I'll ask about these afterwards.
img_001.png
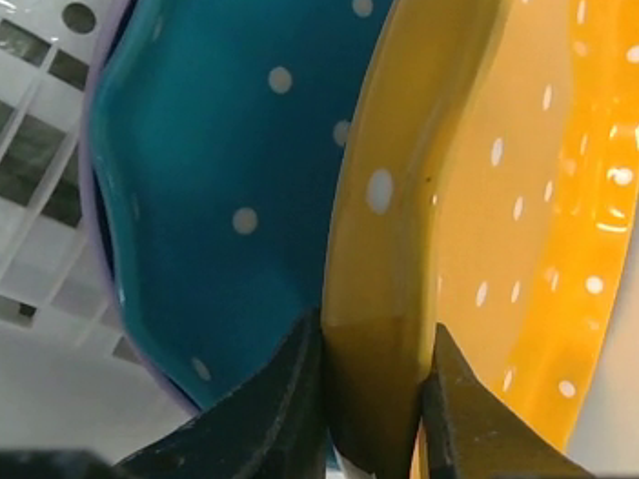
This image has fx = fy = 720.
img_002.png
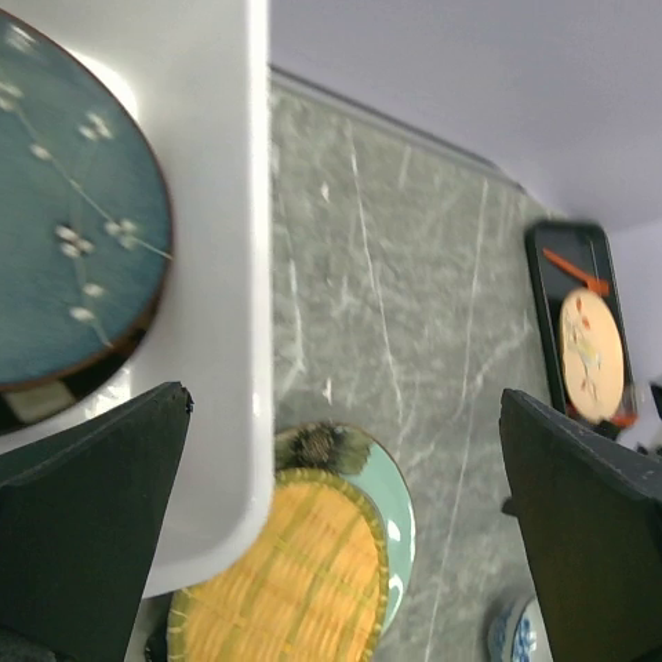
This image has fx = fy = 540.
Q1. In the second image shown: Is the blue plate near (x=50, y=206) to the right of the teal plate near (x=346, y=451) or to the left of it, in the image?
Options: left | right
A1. left

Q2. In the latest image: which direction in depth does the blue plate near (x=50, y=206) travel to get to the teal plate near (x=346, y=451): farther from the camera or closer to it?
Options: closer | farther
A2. farther

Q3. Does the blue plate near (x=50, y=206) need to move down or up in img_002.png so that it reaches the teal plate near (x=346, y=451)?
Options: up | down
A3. down

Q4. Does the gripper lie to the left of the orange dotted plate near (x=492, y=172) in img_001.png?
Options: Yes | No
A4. Yes

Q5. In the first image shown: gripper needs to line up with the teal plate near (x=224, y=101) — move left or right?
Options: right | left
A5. left

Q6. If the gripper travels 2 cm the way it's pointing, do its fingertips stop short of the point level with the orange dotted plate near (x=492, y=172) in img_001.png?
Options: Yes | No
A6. Yes

